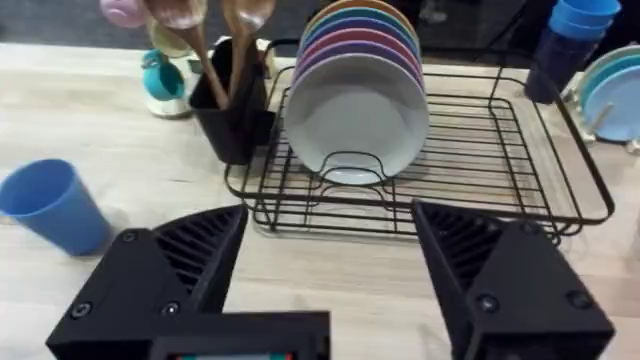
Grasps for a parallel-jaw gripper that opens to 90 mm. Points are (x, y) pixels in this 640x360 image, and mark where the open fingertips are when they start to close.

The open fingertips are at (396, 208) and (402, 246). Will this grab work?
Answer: No

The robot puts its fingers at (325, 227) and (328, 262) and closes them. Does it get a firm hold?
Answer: No

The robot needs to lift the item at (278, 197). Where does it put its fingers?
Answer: [[321, 221], [322, 192]]

